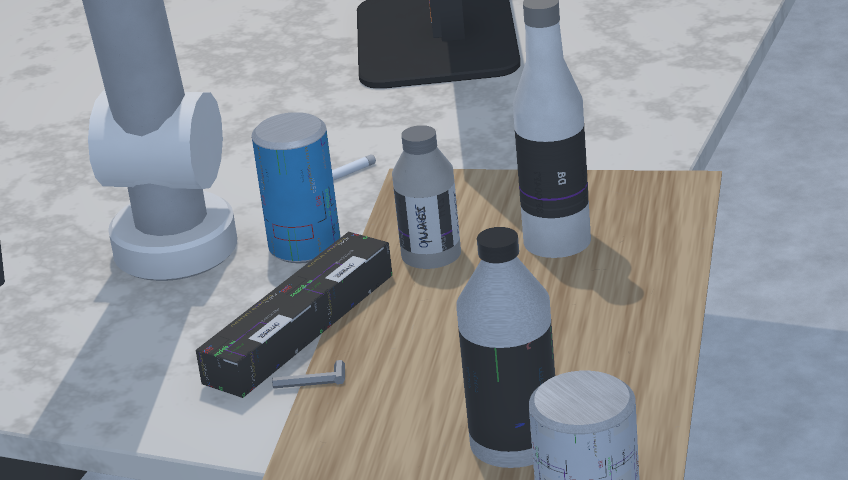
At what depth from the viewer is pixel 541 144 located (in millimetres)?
1756

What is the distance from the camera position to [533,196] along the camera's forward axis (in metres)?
1.787

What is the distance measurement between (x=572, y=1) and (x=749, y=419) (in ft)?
2.994

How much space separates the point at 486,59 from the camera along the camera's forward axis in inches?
84.96

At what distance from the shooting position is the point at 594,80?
6.936ft

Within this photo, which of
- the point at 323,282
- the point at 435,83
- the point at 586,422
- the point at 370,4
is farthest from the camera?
the point at 370,4

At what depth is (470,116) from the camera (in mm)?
2070

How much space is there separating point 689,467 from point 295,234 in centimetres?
120.9

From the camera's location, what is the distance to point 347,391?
65.38 inches

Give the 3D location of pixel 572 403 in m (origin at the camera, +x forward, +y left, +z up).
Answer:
(1.426, -0.103, -0.113)

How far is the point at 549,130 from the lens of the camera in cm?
174.8

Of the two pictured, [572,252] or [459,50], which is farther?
[459,50]

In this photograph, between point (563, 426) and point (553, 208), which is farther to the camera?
point (553, 208)

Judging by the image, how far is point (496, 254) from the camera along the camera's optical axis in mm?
1481

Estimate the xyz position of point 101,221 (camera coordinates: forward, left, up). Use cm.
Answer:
(195.1, 30.5, 1.7)

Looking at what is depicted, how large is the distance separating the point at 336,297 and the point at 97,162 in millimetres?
249

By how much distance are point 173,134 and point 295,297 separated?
186 mm
